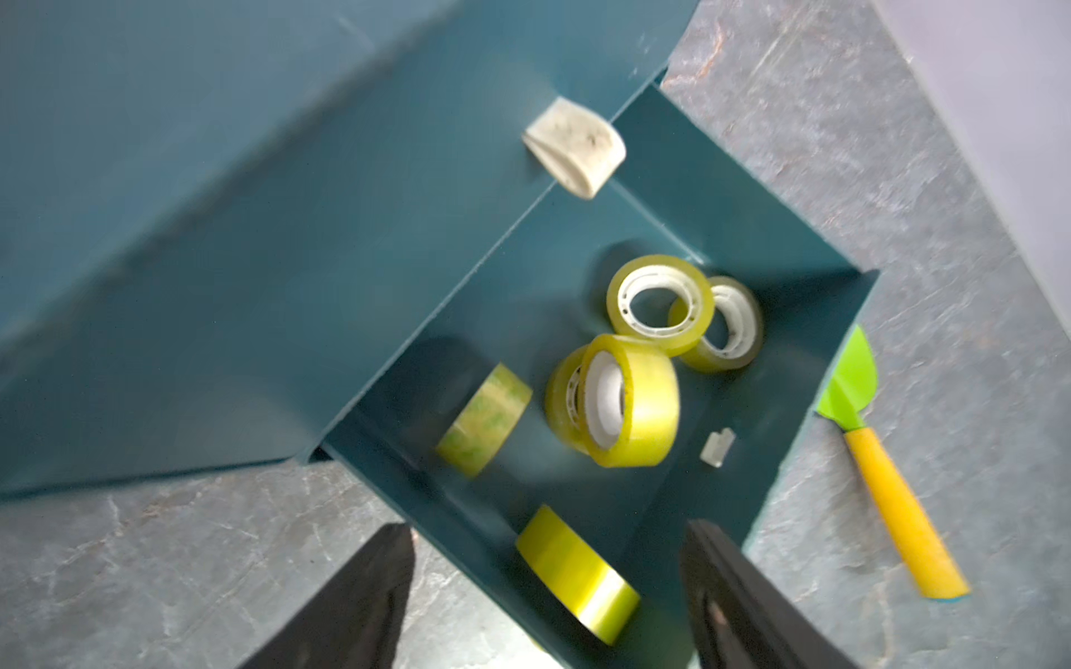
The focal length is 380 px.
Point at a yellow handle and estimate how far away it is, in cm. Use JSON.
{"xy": [931, 565], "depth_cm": 23.8}
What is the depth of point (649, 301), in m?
0.241
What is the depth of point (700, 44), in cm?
36.9
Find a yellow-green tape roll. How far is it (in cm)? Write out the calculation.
Location: (585, 583)
Edge pixels: (556, 596), (597, 554)
Apparent size = √((597 - 556)² + (596 - 554)²) = 59 px
True size ≈ 2.2 cm
Distance from the camera = focal length · true size / apparent size = 380 · 2.2 / 59 = 14.2 cm
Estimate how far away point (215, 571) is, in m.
0.211
